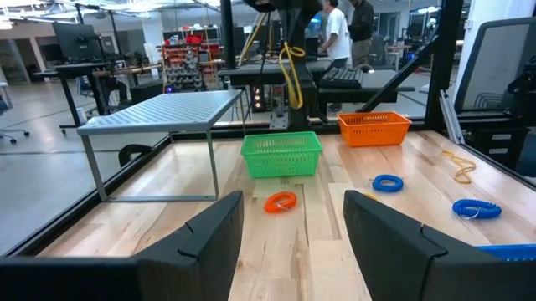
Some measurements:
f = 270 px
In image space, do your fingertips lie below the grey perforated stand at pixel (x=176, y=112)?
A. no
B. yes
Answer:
B. yes
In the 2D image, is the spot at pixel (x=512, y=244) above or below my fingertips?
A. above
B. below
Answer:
B. below
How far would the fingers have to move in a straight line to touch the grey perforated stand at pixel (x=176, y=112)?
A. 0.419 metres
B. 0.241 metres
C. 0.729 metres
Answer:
A. 0.419 metres
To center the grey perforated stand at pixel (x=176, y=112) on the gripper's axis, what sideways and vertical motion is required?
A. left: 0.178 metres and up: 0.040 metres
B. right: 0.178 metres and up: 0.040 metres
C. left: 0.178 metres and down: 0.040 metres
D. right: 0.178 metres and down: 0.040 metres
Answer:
C. left: 0.178 metres and down: 0.040 metres
